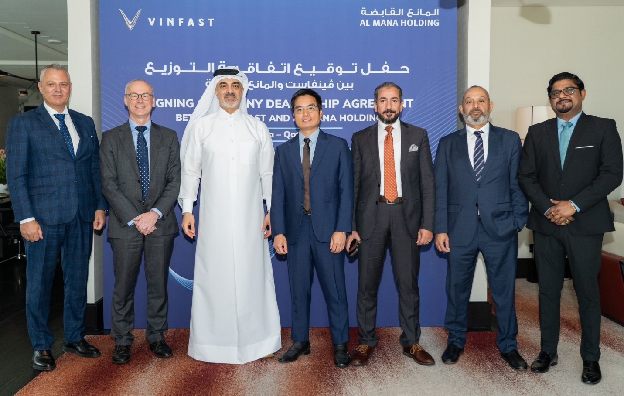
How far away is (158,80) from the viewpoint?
375cm

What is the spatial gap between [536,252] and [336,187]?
4.64ft

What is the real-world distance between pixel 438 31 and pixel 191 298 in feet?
9.92

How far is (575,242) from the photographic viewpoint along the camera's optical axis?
290 cm

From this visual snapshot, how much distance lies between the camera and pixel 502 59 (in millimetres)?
6012

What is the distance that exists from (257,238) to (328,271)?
0.55 m

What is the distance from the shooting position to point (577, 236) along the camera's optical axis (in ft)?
9.50

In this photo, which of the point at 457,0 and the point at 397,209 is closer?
the point at 397,209

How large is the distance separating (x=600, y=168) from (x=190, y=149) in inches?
106

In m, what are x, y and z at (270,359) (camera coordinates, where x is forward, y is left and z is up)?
(3.24, 0.29, -1.14)

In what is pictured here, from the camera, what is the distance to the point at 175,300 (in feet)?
12.7

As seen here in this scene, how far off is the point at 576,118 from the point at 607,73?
3.94 meters

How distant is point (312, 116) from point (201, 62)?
122cm

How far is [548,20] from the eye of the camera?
601 cm

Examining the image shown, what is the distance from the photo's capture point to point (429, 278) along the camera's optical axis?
388 centimetres

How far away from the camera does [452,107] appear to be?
3.82 m

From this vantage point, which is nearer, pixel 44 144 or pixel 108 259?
pixel 44 144

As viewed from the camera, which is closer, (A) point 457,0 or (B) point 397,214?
(B) point 397,214

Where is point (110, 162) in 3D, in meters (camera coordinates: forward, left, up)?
(3.17, 1.39, 0.24)

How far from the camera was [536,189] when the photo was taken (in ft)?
9.71

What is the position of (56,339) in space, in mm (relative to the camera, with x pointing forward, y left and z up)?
(3678, 2045, -1136)
